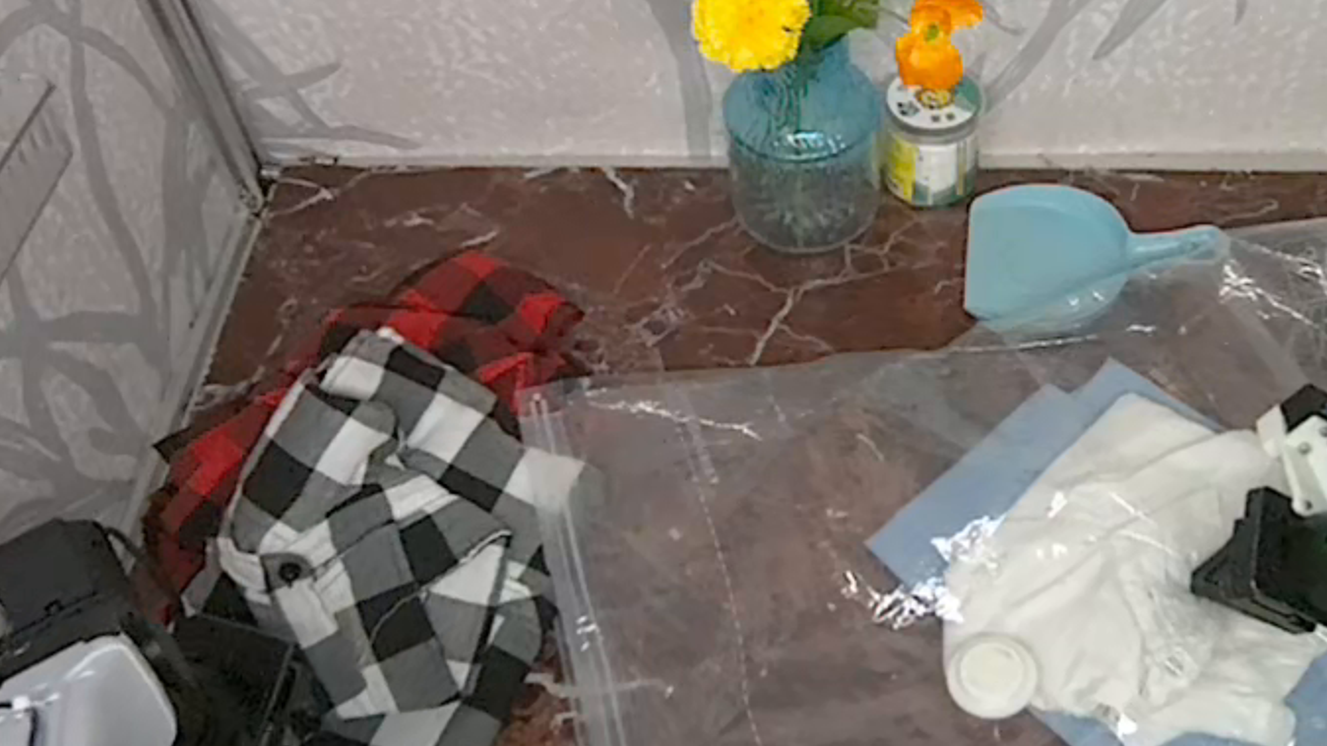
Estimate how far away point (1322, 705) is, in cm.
89.6
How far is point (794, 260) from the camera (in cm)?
117.2
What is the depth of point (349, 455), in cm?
89.6
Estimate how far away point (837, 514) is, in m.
1.024
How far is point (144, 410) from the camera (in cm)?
112.3
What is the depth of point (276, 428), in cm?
89.7
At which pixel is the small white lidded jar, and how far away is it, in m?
(930, 162), 1.175 m
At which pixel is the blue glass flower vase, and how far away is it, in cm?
(802, 184), 110.9 cm
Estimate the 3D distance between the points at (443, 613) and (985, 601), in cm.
34.1
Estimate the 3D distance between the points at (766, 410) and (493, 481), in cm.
20.9
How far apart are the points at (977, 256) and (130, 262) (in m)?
0.654
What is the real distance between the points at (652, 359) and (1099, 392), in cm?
34.0
